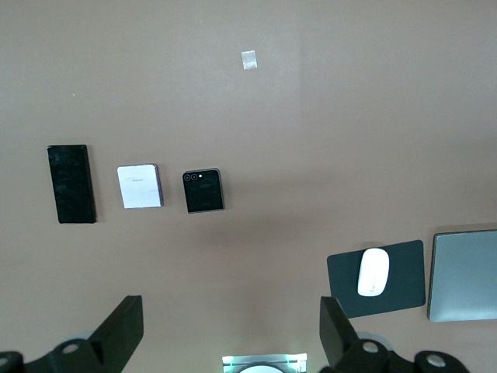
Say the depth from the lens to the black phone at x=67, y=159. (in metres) About 0.571 metres.
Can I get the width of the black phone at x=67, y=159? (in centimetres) About 7.7 centimetres.
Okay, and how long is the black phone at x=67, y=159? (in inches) About 6.1 inches.
